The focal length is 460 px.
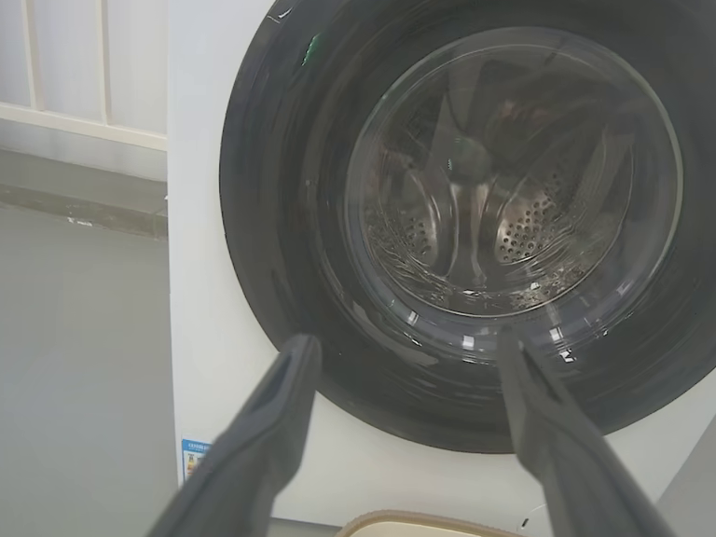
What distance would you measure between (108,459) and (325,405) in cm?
33.7

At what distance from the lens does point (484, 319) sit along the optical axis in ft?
1.468

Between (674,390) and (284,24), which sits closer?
(284,24)

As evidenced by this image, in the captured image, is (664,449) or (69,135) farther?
(69,135)

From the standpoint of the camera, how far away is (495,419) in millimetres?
432

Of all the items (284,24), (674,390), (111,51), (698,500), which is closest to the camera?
(284,24)

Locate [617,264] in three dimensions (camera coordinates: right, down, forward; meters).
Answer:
(0.242, -0.003, 0.405)

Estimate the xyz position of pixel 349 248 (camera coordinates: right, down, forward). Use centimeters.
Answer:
(-0.7, -1.6, 41.1)

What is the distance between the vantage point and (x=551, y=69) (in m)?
0.334

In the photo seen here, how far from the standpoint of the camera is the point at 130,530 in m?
0.550

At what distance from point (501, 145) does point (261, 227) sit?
209 mm

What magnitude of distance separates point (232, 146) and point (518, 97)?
0.224 m

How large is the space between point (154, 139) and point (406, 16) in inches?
39.55

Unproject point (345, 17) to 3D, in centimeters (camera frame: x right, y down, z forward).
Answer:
(-0.8, -16.6, 30.5)

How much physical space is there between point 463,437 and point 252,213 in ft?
0.933

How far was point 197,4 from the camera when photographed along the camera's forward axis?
13.07 inches

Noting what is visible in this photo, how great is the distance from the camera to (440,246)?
1.416 ft

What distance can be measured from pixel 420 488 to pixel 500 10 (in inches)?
19.19

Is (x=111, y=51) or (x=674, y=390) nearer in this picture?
(x=674, y=390)

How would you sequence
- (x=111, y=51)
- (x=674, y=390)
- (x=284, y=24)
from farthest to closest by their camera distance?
(x=111, y=51)
(x=674, y=390)
(x=284, y=24)

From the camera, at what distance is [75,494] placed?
0.583m

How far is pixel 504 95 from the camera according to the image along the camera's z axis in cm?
35.5

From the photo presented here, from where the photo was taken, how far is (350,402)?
1.430 feet
